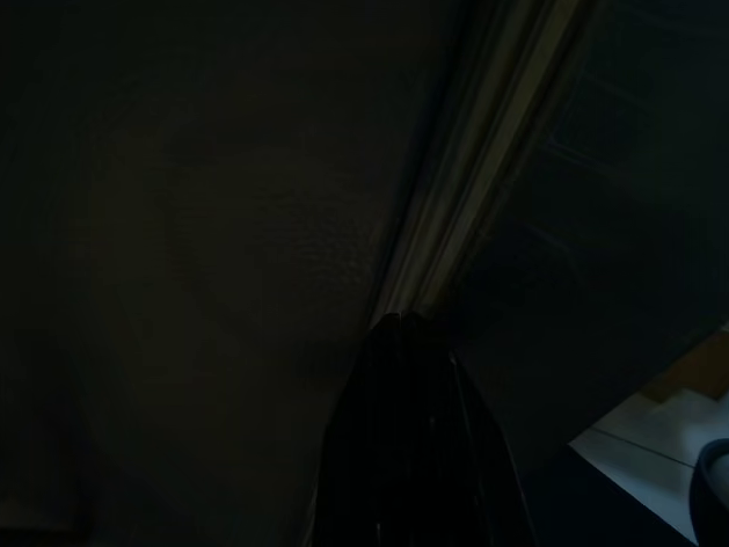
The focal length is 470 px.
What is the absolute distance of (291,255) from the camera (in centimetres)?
11.1

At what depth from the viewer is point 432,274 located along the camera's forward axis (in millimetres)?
95

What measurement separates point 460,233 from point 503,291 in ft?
0.056

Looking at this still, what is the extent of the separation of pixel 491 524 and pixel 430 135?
0.217ft

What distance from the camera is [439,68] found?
8.3 cm

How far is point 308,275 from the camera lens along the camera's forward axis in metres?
0.112

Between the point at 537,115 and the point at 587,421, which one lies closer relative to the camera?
the point at 537,115

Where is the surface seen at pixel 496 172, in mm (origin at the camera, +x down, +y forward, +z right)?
(-18, 81, 23)

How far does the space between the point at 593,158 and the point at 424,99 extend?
0.032 meters

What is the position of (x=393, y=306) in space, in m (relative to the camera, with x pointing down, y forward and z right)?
(0.007, 0.101, 0.006)

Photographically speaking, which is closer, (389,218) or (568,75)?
(568,75)

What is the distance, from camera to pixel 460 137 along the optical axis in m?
0.079

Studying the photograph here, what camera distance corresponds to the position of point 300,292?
4.54 inches

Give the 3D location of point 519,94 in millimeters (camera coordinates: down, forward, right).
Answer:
(-29, 74, 25)

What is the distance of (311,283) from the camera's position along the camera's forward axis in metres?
0.113

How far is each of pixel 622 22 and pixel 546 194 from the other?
0.029 metres

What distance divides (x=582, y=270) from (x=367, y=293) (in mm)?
47

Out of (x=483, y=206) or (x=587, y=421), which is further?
(x=587, y=421)

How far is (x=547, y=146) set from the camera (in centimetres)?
8.0

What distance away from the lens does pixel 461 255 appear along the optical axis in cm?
9.2
